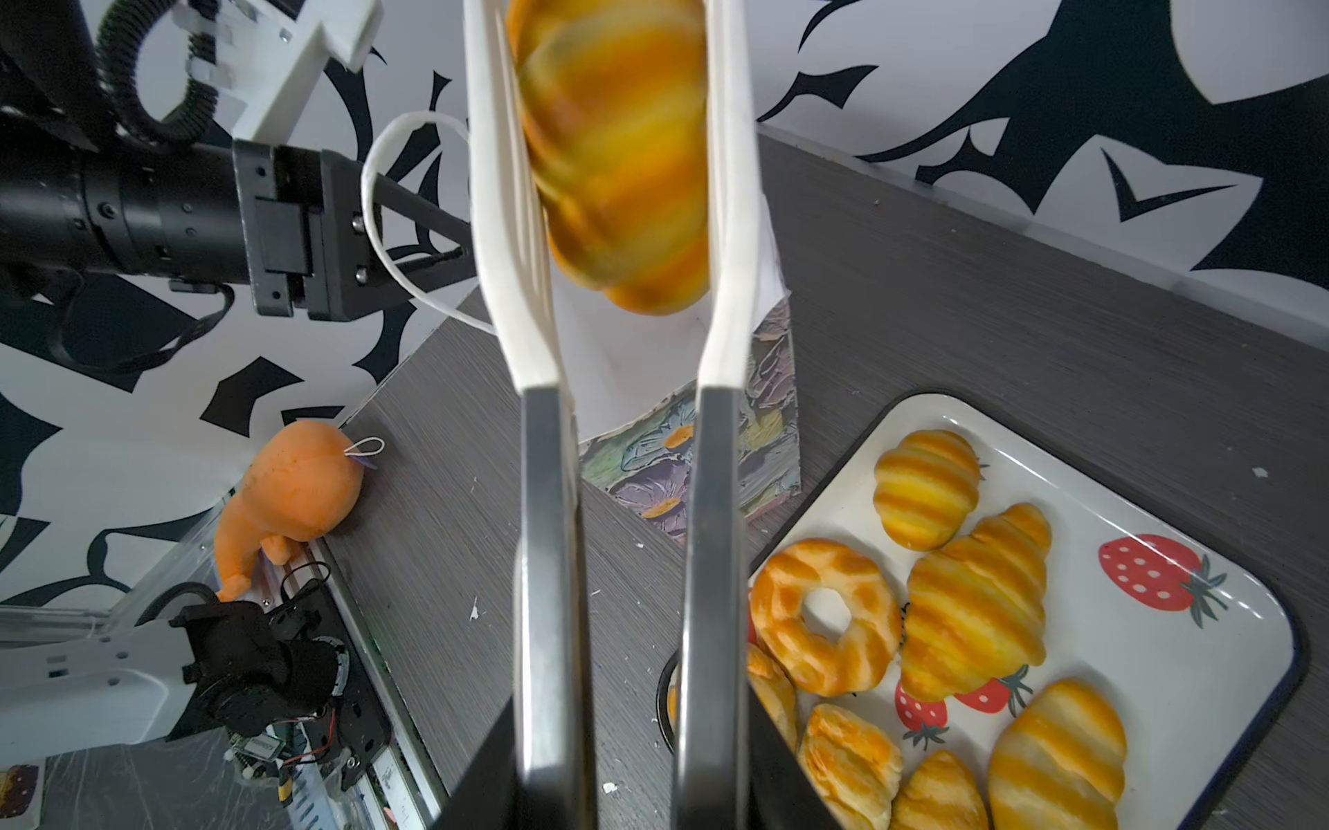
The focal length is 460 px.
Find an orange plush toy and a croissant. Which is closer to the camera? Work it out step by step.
Orange plush toy: at (297, 494), depth ~ 48.7 cm
Croissant: at (976, 583), depth ~ 30.9 cm
Comparison: 30.9 < 48.7
Closer to the camera: croissant
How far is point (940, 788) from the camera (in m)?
0.29
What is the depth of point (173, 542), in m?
0.62
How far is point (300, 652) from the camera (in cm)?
43.6
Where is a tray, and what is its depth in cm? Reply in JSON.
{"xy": [1174, 658], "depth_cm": 29.9}
